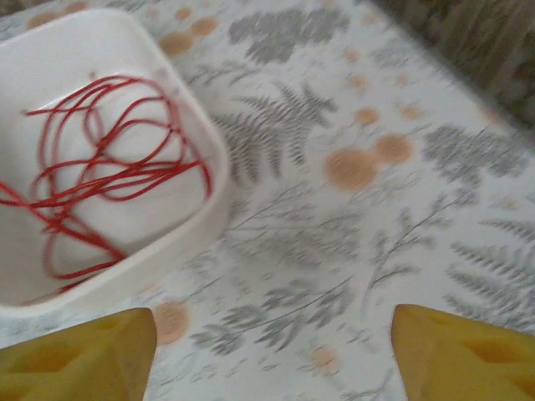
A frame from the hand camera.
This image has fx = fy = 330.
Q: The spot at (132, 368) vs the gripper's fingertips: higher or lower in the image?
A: lower
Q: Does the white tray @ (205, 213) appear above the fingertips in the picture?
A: yes
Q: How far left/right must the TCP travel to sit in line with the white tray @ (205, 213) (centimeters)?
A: left 3.8 cm
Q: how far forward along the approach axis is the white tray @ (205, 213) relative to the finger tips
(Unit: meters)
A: 0.098 m
